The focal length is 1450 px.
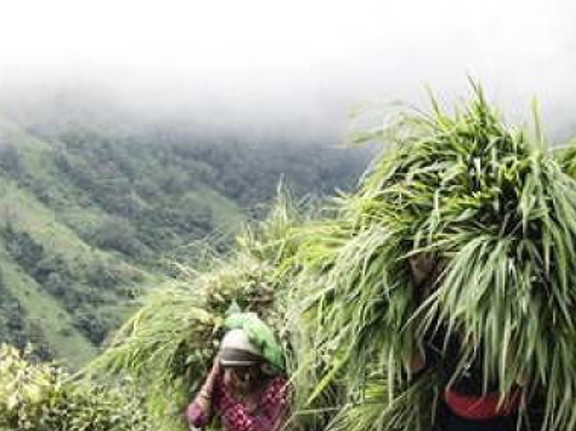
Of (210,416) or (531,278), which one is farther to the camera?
(210,416)

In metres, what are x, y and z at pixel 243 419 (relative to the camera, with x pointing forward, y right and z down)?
(8.44, -0.26, 1.19)

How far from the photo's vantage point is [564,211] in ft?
23.2

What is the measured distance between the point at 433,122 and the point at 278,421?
2.05 metres

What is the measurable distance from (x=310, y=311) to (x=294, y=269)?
119 cm

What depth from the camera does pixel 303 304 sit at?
757 centimetres

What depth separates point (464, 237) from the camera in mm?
7048

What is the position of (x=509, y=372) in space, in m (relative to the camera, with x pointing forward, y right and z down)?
(6.90, 1.07, 0.76)

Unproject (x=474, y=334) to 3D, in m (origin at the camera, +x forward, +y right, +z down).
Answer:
(6.81, 0.88, 0.56)

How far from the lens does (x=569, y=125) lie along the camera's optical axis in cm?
797

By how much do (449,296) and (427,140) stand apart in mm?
1021

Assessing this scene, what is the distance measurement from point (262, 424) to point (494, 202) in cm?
216

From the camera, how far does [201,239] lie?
927 centimetres

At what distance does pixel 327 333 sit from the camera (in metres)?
7.58

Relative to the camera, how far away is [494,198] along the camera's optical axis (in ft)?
23.5

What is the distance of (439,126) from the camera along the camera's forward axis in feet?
24.8

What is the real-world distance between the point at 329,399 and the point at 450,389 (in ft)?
4.19

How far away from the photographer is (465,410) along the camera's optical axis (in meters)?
7.19

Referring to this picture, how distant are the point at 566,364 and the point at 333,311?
1.23m
